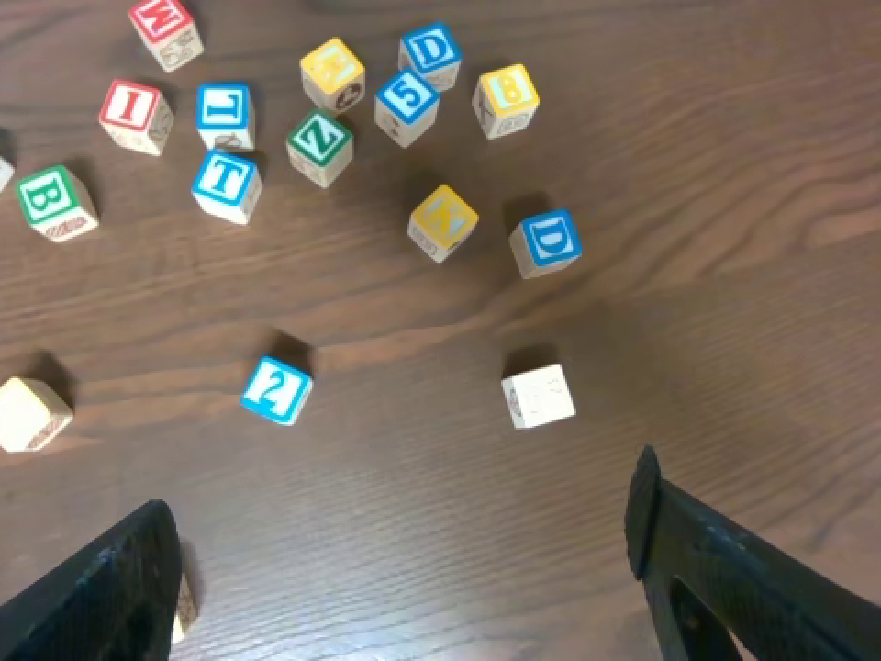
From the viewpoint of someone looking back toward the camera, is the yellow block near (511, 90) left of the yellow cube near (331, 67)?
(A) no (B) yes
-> B
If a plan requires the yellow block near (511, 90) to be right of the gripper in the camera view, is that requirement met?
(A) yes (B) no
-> A
